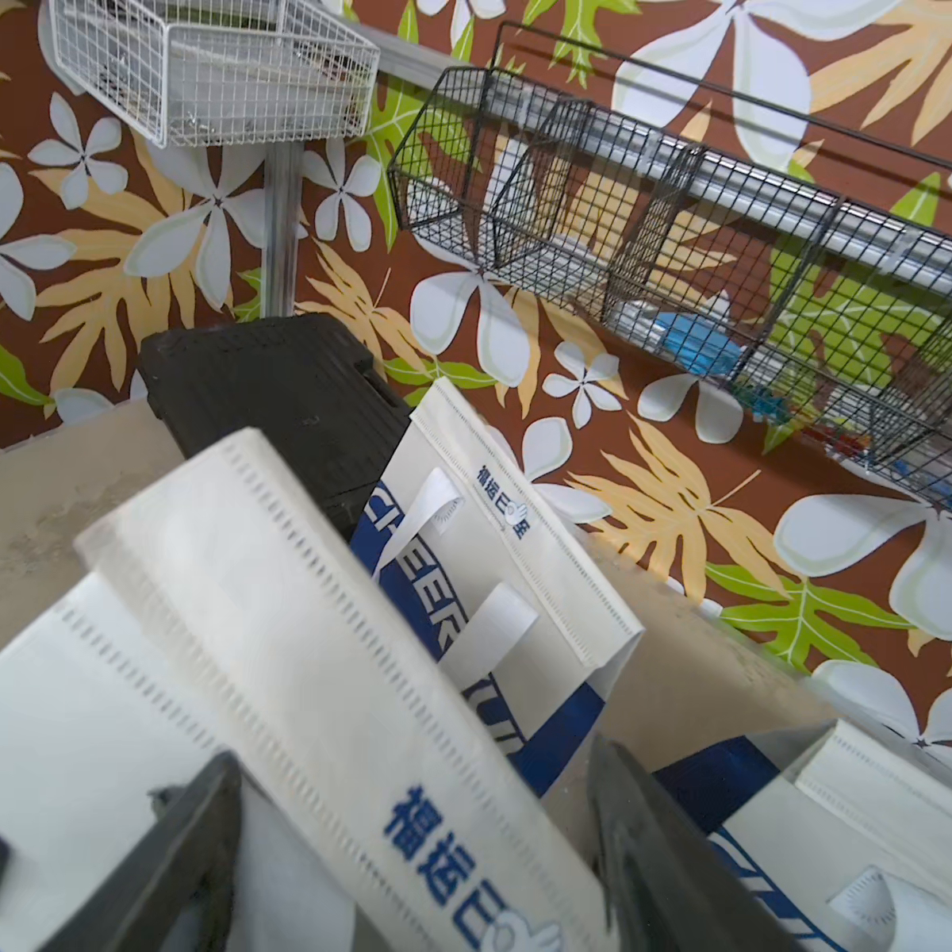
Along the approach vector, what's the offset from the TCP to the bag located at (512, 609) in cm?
15.6 cm

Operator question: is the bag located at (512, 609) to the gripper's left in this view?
No

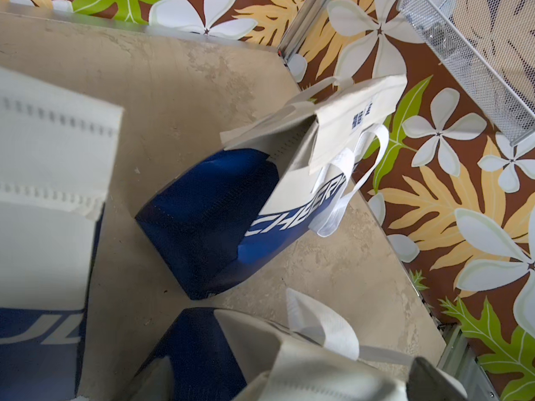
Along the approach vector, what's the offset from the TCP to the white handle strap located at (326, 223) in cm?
23.2 cm

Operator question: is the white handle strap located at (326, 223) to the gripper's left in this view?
No

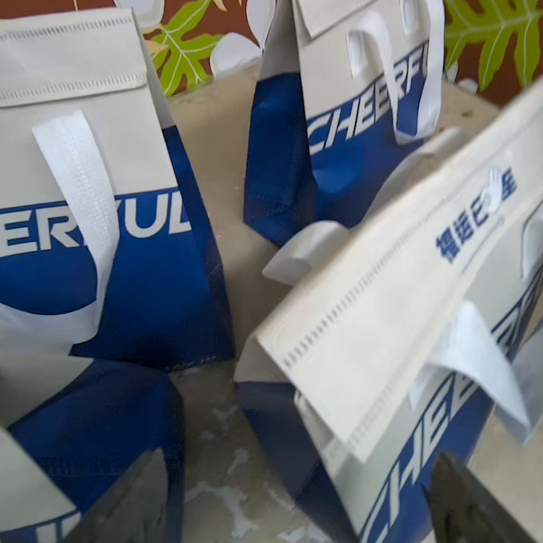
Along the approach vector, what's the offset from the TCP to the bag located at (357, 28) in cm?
24.5 cm

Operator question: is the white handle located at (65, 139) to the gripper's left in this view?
Yes

